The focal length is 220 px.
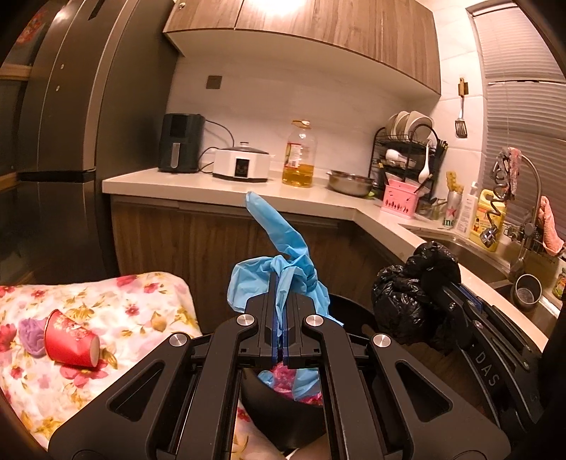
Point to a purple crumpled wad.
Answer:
(30, 334)

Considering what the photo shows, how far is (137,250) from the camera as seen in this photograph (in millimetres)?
732

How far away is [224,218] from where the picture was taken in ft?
2.397

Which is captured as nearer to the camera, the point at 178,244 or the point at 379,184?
the point at 178,244

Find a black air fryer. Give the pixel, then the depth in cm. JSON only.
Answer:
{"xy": [181, 142], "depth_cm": 89.4}

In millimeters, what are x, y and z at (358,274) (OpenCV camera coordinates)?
(276, 174, 712)

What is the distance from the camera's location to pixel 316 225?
0.779 metres

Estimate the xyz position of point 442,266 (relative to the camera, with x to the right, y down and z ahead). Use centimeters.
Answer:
(11.5, 3.0, 12.0)

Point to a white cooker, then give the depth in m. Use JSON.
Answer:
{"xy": [242, 164], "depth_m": 0.898}

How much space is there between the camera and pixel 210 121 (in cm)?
109.9

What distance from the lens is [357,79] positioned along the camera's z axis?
1.067 m

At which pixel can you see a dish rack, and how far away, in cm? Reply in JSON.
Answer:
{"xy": [410, 155], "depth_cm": 94.3}

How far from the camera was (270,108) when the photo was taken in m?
1.126

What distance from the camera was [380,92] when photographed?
1.131 metres

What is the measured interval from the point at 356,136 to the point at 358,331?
1219mm

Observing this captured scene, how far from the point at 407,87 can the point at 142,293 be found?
1.537 meters

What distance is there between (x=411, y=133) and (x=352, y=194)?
1.509 ft

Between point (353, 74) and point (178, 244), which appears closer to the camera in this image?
point (178, 244)

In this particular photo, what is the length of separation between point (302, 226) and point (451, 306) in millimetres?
682

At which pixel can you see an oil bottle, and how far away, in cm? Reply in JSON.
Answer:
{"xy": [299, 155], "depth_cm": 100.5}

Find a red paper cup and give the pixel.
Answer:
(70, 339)

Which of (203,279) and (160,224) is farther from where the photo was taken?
(203,279)

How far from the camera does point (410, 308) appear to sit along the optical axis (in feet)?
0.418
